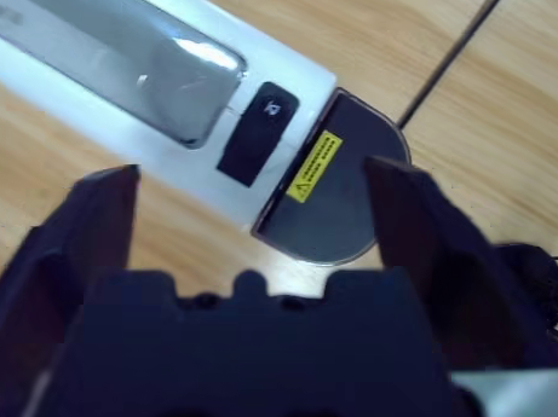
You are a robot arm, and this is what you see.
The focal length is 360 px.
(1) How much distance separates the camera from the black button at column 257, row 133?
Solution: around 166 mm
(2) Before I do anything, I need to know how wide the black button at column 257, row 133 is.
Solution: around 20 mm
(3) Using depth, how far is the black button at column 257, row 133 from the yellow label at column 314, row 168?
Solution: around 66 mm
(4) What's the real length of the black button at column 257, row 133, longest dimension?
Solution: around 47 mm
